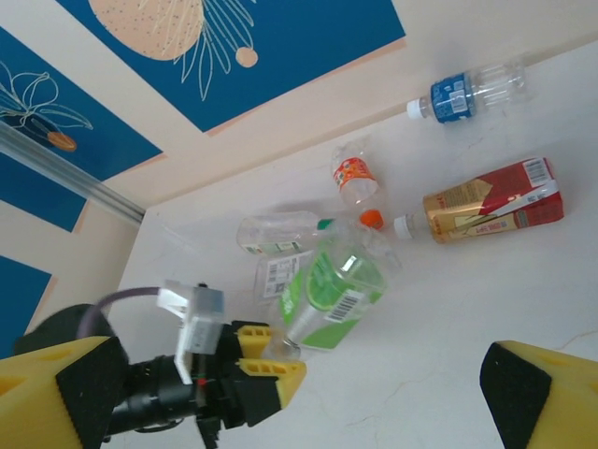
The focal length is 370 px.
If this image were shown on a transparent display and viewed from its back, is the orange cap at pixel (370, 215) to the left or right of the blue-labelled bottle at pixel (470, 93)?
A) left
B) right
B
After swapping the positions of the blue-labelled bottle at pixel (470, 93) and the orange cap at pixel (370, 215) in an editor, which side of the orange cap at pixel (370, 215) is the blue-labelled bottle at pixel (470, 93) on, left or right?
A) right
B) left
B
